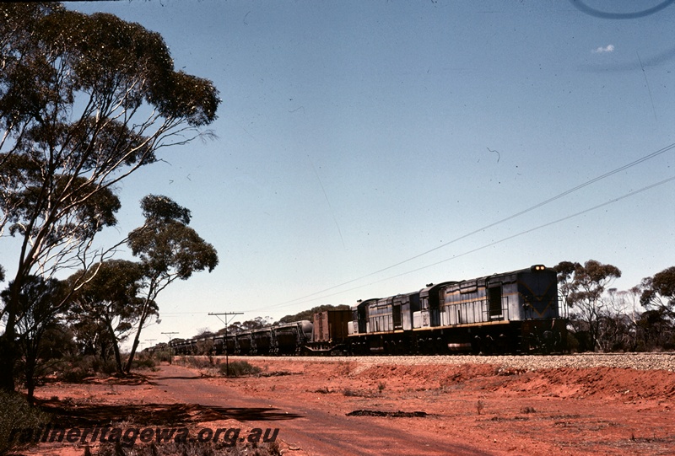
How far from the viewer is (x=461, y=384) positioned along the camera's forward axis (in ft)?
81.2

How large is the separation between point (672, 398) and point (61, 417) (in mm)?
17194

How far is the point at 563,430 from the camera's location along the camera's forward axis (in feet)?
44.0

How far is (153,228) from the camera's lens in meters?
34.6

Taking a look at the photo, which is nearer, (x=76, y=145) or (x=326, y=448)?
(x=326, y=448)

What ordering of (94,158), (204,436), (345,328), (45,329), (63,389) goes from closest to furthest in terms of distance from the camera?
(204,436) → (45,329) → (94,158) → (63,389) → (345,328)

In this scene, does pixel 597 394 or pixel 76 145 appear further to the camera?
pixel 76 145

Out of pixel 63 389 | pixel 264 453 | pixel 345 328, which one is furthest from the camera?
pixel 345 328

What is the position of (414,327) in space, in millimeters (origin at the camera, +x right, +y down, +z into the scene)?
(5060, 6526, 39031)

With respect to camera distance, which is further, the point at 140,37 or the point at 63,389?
the point at 63,389

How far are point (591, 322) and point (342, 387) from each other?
125 feet

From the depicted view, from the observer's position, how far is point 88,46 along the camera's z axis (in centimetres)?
1977

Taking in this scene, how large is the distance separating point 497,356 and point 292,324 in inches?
1366

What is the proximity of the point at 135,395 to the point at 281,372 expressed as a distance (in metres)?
15.7

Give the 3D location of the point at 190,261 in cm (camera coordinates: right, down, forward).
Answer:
(-1013, 232, 4097)

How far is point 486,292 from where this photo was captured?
32.1 metres

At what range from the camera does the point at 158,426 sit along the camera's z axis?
14.7 metres

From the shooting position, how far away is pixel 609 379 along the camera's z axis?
1900cm

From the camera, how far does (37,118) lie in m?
19.5

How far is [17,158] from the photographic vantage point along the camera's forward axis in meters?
25.4

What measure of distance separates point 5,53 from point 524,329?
79.8ft

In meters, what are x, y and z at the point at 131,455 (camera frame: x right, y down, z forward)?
(-3.48, 3.85, 10.05)

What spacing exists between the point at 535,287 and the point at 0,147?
956 inches
